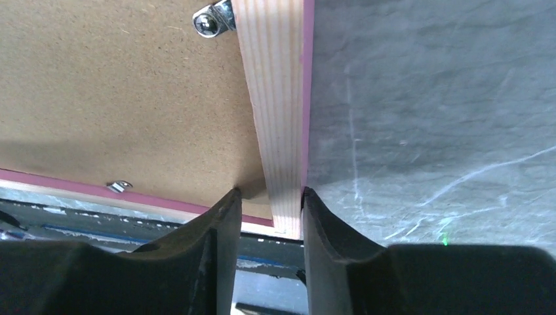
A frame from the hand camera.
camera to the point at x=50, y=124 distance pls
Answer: Somewhere near 15.1 centimetres.
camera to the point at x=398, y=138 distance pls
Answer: Somewhere near 11.3 centimetres.
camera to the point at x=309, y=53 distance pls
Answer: Somewhere near 8.6 centimetres.
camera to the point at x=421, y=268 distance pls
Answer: Somewhere near 3.1 centimetres.
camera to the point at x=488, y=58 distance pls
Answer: Somewhere near 8.0 centimetres.
